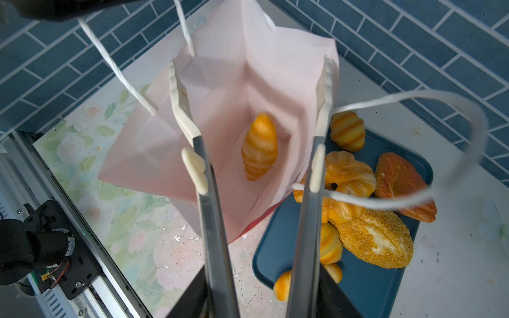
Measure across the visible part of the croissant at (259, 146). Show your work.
Physical span: about 5.9 cm
Edges: (241, 146), (277, 146)
Span in pixels = 277 - 241 = 36 px
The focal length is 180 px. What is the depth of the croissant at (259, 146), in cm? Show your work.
Distance from the camera = focal length * physical span / span in pixels = 180 * 5.9 / 36 = 29.5 cm
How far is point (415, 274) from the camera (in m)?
0.365
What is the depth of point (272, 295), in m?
0.359
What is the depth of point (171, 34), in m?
0.521
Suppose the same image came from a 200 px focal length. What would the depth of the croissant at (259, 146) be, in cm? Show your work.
Distance from the camera = focal length * physical span / span in pixels = 200 * 5.9 / 36 = 32.8 cm
